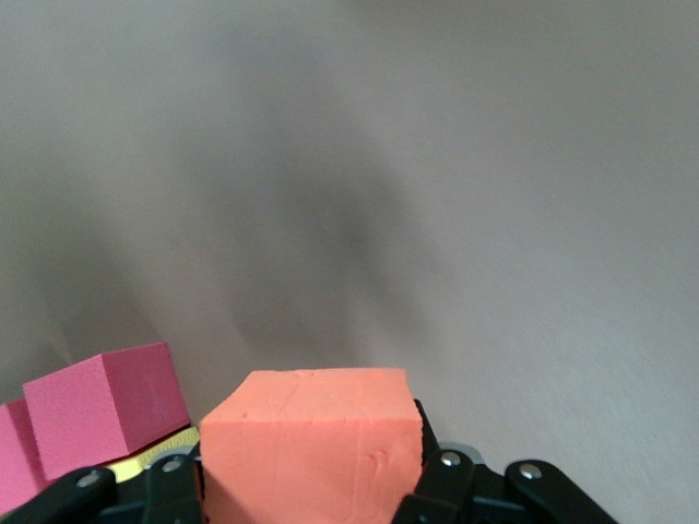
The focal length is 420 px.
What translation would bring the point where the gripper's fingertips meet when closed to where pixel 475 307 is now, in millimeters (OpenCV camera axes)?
(85, -34, 90)

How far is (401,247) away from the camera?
26.7 centimetres

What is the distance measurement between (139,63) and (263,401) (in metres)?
0.307

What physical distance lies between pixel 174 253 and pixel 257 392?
202 millimetres

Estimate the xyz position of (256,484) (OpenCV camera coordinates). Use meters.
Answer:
(-0.026, 0.059, 0.112)

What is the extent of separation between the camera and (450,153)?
26.3cm

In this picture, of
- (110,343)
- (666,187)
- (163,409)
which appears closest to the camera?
(666,187)

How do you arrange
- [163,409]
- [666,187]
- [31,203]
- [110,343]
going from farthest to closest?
[31,203] → [110,343] → [163,409] → [666,187]

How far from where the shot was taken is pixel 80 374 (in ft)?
0.802

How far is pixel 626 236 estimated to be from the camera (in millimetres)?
237

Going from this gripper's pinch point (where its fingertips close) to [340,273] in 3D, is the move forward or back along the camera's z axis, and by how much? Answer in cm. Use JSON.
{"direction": "forward", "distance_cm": 11.1}

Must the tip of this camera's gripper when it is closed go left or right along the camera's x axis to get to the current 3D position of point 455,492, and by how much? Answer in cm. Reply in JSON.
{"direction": "right", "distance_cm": 3.5}

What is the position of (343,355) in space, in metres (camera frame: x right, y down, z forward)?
(-0.006, 0.059, 0.272)

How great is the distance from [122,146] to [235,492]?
295mm

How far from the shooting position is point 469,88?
0.262 m

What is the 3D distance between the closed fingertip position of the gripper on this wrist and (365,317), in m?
0.111

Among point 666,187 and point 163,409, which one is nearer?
point 666,187

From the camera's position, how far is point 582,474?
23.6 centimetres

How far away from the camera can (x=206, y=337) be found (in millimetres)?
295

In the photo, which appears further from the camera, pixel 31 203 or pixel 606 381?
pixel 31 203

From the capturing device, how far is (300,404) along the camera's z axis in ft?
0.403

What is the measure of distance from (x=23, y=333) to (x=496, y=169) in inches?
14.76

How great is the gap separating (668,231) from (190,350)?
12.11 inches

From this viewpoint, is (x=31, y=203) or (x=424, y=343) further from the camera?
(x=31, y=203)

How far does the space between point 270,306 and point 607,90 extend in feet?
0.804

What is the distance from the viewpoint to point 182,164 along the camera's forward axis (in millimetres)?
307

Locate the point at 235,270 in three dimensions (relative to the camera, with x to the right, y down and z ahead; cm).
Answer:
(-8.1, 0.4, 29.3)
